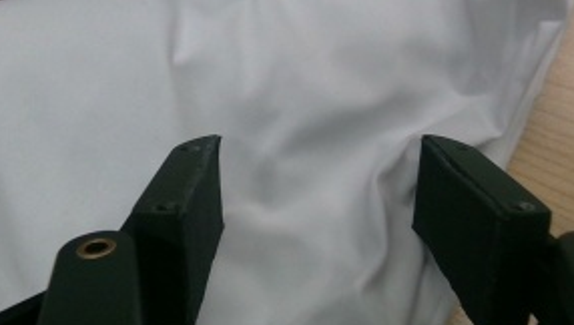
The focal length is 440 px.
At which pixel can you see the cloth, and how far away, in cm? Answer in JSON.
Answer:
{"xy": [312, 73], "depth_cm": 12.7}

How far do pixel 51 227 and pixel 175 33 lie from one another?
0.260ft

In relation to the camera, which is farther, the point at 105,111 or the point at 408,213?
the point at 105,111

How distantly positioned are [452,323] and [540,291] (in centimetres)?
2.3

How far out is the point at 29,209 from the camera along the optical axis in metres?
0.106

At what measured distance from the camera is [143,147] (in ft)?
0.390

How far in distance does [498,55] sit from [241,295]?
0.100 metres

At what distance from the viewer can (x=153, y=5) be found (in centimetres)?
16.2

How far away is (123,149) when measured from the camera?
0.119 meters

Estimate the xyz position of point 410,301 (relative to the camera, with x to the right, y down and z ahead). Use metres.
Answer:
(0.024, 0.027, 0.087)

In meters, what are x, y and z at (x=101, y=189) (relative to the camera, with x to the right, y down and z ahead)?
(-0.047, 0.007, 0.110)

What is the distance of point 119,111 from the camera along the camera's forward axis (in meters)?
0.128

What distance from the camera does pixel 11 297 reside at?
97 mm

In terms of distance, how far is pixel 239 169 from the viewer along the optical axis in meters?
0.109

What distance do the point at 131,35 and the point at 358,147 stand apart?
0.308 ft

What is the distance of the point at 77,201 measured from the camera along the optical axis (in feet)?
0.355

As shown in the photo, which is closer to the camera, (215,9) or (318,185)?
(318,185)
